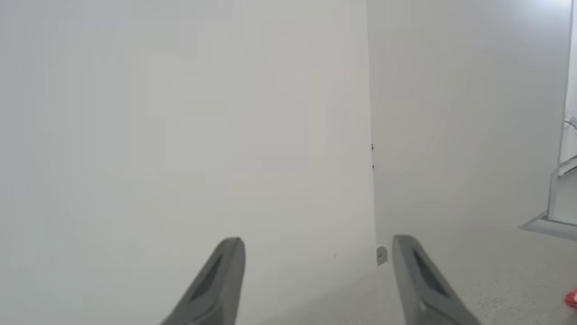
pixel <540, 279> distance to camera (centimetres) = 37
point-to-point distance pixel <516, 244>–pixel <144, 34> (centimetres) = 51
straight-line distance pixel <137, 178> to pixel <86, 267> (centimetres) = 11
